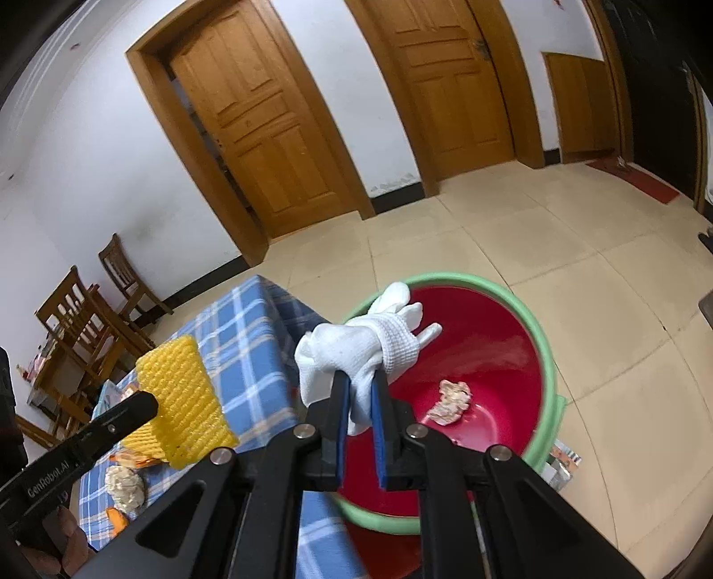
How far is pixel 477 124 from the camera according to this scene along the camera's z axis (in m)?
1.492

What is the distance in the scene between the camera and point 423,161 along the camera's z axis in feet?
4.901

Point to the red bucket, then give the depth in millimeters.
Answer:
[490, 356], 315 millimeters

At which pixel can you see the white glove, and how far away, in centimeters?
(361, 352), 11.7 centimeters

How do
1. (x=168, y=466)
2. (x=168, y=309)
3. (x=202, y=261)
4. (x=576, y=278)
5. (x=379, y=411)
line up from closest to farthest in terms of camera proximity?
(x=379, y=411) < (x=168, y=466) < (x=576, y=278) < (x=202, y=261) < (x=168, y=309)

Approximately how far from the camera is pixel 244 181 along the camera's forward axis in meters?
1.785

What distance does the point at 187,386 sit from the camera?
0.141 m

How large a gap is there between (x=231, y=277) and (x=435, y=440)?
216.2cm

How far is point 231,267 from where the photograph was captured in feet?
6.302

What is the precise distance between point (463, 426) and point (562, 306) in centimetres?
67.2

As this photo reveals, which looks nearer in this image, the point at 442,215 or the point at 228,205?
the point at 442,215

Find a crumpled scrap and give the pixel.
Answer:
(450, 401)

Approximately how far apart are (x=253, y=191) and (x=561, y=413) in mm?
2170

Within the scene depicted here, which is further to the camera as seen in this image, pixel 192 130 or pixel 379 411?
pixel 192 130

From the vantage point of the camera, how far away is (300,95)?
1.292 meters

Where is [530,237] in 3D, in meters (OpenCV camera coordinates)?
(0.791, -0.331, 1.037)

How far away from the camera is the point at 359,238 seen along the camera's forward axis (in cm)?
158.0

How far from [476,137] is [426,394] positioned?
194.2 cm

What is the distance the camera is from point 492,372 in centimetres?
34.5

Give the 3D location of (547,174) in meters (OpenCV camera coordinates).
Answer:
(1.297, -0.921, 1.365)
